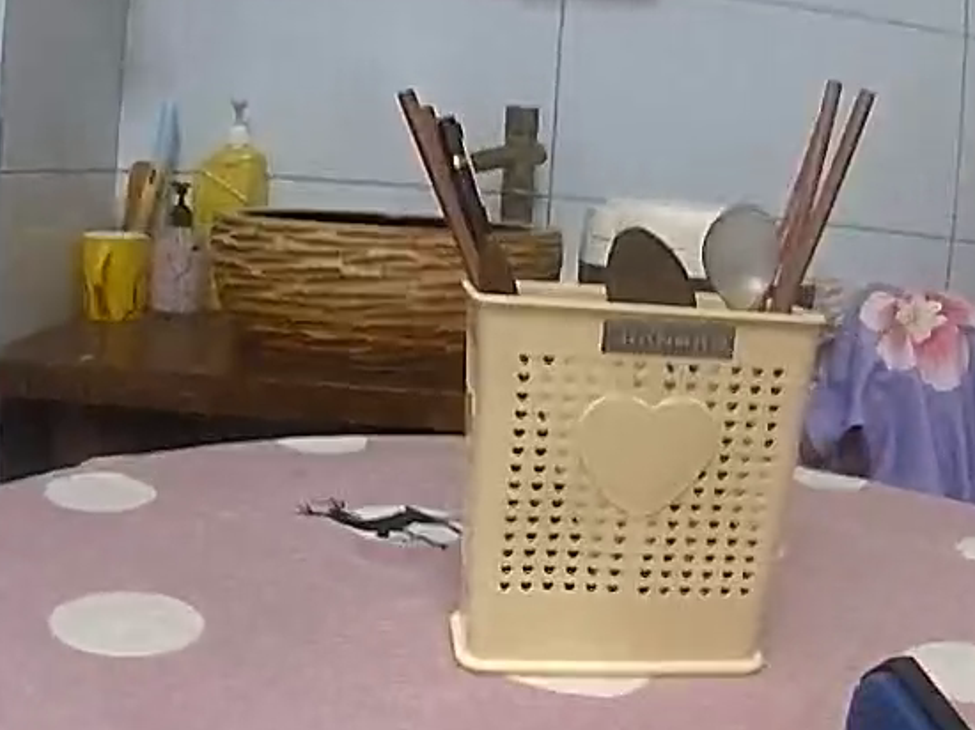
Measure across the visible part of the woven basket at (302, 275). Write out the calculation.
Actual size ≈ 13.8 cm
Opposite edges: (334, 353), (343, 213)
Size in the image = √((343 - 334)² + (353 - 213)²) = 140 px
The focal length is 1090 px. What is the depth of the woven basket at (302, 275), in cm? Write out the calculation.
Distance from the camera = focal length × actual size / size in the image = 1090 × 13.8 / 140 = 107.4 cm
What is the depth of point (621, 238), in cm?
46.0
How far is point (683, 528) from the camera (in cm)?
42.9
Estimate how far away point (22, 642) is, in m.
0.428
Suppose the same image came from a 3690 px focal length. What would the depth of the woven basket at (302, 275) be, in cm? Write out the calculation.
Distance from the camera = focal length × actual size / size in the image = 3690 × 13.8 / 140 = 363.7 cm
